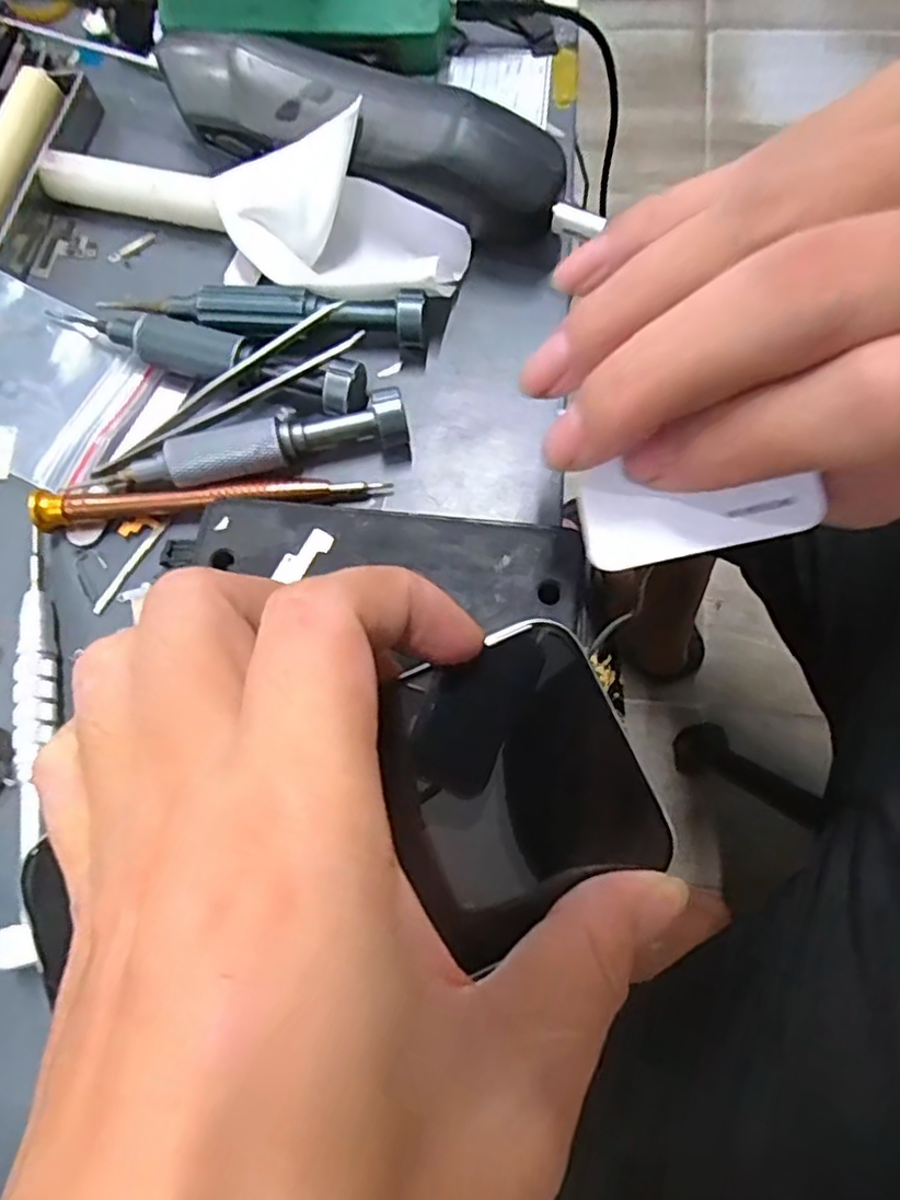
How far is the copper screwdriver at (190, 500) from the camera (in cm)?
21.8
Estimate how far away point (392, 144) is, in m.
0.22
